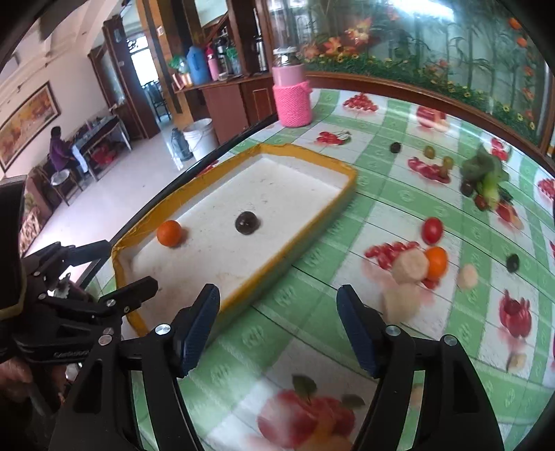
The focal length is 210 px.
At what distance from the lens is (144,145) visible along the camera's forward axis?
278.5 centimetres

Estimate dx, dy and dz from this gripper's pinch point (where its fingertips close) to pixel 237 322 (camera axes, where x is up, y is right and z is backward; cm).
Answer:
(-5.0, -3.8, -5.9)

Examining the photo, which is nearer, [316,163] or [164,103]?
[316,163]

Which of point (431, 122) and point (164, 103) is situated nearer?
point (431, 122)

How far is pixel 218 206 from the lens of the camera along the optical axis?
296mm

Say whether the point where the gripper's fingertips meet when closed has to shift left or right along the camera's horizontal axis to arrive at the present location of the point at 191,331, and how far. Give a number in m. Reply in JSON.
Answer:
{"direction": "left", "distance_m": 0.035}

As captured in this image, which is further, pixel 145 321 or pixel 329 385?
pixel 145 321

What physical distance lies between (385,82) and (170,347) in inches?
49.45

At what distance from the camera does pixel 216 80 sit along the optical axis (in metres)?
1.260

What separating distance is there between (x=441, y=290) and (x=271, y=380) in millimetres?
191

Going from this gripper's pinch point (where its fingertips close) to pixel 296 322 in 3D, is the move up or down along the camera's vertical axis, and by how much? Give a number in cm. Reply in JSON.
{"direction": "down", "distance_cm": 4.6}

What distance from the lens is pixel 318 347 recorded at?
16.3 cm

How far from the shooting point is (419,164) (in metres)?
0.302

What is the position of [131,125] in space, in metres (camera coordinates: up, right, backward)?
(1.884, -2.553, -2.791)

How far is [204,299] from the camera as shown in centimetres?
9.5

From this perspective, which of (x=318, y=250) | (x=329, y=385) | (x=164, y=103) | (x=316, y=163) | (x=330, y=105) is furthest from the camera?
(x=164, y=103)

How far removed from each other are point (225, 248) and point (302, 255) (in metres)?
0.091

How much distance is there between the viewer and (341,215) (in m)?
0.253

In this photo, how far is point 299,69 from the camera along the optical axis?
0.336 meters

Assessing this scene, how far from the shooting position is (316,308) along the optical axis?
187 mm

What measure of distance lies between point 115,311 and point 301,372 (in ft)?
0.491

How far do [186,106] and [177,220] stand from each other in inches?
77.86

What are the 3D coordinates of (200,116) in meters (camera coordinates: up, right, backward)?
(1.155, -0.755, -1.817)

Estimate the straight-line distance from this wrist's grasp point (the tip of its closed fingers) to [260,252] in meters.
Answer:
0.110

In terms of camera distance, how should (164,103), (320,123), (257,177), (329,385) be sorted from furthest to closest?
(164,103)
(320,123)
(257,177)
(329,385)

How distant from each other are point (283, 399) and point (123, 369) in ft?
0.433

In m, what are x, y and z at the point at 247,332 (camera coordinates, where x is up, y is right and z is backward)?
(-0.093, -0.026, -0.180)
